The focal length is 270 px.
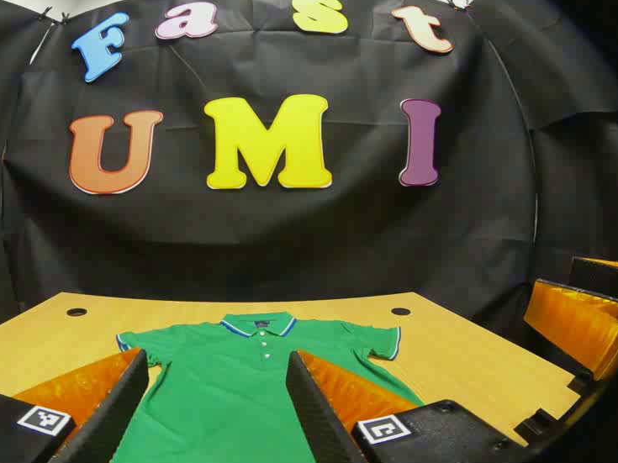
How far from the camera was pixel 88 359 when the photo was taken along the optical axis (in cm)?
30.1

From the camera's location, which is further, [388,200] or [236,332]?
[388,200]

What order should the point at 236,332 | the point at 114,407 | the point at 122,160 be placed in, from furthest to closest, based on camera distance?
the point at 122,160 → the point at 236,332 → the point at 114,407

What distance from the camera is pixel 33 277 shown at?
20.49 inches

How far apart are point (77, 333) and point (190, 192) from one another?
50.5 cm

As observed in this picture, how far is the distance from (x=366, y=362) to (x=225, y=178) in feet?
1.977

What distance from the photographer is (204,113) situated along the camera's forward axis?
0.654 m

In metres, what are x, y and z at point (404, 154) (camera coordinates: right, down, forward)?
(0.293, -0.245, 0.727)

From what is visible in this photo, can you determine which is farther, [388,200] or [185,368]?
[388,200]

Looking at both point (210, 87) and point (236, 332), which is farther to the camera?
point (210, 87)

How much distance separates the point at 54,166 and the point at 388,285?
113.6cm

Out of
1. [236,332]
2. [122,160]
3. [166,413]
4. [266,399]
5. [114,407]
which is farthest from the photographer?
[122,160]

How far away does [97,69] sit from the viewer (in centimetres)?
53.0

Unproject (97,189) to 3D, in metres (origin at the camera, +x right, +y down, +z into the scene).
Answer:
(-0.592, -0.144, 0.585)

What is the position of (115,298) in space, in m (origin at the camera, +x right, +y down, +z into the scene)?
(-0.515, 0.219, 0.576)

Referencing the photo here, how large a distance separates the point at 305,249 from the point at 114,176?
1.977ft

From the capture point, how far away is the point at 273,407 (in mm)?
297

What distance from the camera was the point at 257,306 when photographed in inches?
26.10

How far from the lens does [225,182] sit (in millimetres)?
695

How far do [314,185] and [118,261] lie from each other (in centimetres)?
62.8

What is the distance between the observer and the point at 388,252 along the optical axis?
2.603ft

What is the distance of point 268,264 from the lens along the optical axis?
74.3 centimetres

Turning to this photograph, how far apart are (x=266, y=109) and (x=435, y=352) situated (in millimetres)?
762
